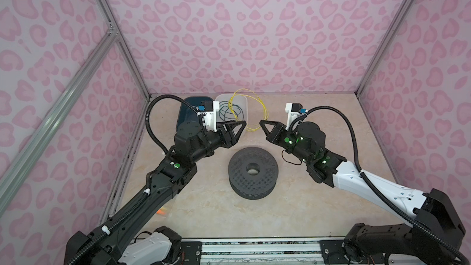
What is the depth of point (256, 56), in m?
1.09
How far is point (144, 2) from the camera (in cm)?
88.8
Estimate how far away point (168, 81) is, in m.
1.20
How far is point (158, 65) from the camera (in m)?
1.11
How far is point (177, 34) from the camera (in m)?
1.00
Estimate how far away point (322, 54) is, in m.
1.08
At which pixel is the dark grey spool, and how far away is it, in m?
(260, 185), 0.833 m
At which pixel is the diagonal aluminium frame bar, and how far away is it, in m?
(99, 48), 0.847 m
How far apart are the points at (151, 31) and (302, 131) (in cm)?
79.7
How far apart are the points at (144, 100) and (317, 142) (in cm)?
103.4
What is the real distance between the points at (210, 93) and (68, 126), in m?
0.68
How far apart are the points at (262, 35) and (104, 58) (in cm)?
69.3
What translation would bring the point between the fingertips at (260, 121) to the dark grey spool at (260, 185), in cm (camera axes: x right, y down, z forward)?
0.4, 24.5, 7.7
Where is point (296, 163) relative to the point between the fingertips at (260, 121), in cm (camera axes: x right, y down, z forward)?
10.3, 12.7, -7.0
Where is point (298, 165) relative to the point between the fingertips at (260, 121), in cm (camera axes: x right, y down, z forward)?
11.1, 13.2, -7.2
